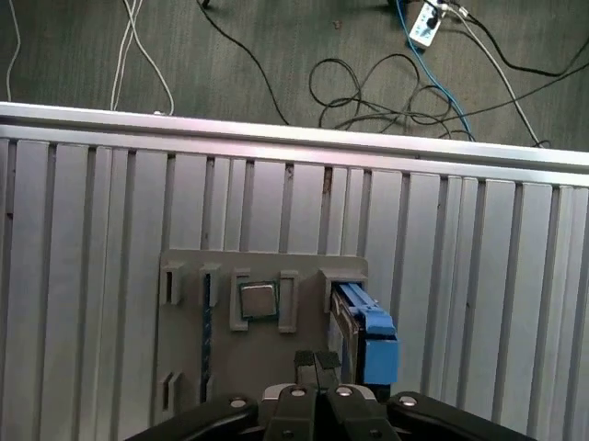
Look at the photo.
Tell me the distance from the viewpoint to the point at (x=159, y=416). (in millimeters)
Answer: 359 mm
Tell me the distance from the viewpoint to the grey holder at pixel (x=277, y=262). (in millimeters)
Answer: 365 mm
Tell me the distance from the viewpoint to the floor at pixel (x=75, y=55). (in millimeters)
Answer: 1195 mm
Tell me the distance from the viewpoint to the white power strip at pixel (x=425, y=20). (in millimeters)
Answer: 1170 mm
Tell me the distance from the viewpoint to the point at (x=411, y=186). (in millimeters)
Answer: 374 mm
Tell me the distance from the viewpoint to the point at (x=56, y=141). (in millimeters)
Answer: 364 mm
